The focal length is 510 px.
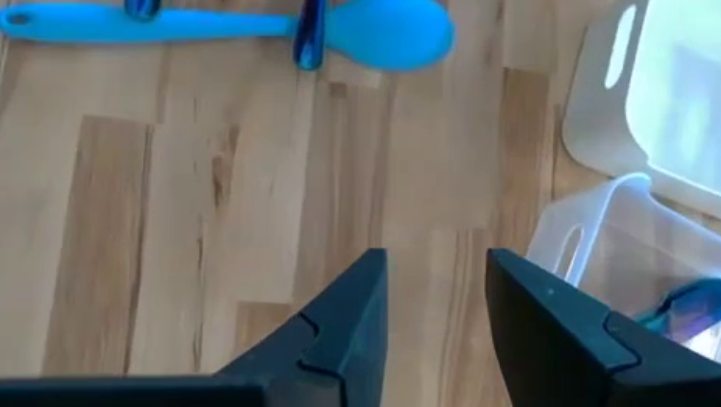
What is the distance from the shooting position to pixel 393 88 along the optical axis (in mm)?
340

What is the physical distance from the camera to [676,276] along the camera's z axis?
0.369 m

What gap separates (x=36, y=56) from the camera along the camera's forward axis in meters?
0.301

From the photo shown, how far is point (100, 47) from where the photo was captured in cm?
30.8

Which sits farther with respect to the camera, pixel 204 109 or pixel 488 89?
pixel 488 89

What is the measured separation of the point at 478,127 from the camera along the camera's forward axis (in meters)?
0.350

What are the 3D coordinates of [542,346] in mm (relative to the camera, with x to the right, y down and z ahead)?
(27, 21, 75)

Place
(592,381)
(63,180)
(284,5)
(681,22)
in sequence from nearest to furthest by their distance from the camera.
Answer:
(592,381), (63,180), (284,5), (681,22)

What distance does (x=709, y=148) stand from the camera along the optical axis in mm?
380

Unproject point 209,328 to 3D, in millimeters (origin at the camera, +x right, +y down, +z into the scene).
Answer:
(-89, 74, 310)

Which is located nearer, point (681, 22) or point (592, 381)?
point (592, 381)

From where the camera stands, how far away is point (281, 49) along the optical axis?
32.7cm

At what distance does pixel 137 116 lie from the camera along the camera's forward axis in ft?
1.015

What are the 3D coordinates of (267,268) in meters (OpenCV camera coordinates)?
(-0.057, 0.040, 0.318)

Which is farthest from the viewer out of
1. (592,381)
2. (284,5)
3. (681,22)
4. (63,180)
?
(681,22)

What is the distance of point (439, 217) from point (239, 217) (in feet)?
0.427

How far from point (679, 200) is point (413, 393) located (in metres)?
0.240

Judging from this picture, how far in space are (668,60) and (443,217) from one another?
228mm

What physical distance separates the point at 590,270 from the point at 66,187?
0.346 metres

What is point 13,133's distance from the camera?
297 mm

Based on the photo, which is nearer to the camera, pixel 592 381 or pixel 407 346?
pixel 592 381

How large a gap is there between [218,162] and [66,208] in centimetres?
8.7

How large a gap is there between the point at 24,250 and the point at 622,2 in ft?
1.321
